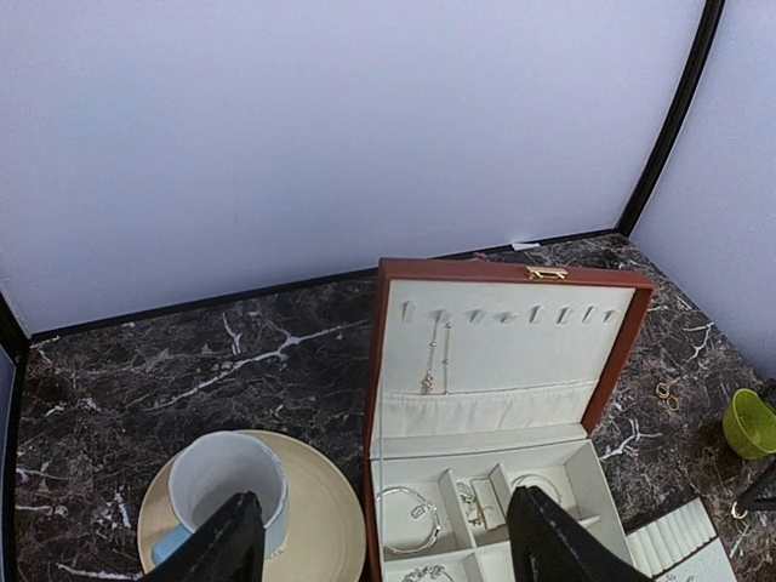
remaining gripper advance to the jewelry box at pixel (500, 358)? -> about 21.4 centimetres
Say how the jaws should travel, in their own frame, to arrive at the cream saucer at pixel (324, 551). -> left 4.9 centimetres, down 24.1 centimetres, forward 13.0 centimetres
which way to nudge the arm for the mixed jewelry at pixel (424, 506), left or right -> right
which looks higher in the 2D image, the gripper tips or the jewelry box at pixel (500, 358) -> the jewelry box at pixel (500, 358)
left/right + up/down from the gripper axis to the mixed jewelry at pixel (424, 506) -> right 4.1 centimetres, down 23.9 centimetres
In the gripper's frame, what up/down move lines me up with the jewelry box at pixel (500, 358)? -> down 9.3 centimetres
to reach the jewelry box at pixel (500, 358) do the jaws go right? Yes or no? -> yes
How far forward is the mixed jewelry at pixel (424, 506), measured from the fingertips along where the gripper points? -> about 18.1 centimetres
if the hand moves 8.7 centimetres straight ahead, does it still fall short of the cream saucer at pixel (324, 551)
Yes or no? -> yes
